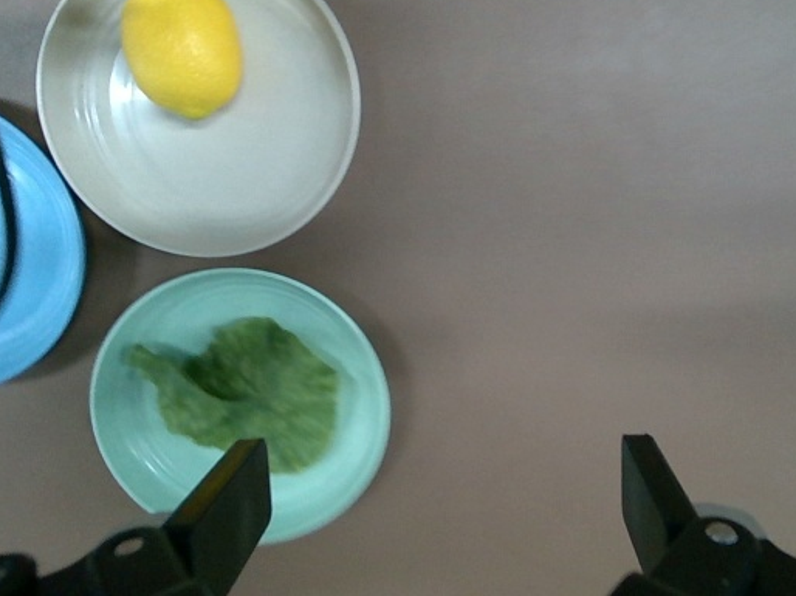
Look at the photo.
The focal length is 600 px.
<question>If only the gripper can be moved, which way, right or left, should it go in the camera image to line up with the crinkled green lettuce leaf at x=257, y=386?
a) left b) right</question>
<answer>a)</answer>
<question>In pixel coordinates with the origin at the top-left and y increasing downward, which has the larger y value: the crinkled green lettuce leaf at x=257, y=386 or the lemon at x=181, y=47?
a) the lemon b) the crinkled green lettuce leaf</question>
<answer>b)</answer>
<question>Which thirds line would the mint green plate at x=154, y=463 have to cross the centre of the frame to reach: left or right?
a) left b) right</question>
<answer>b)</answer>
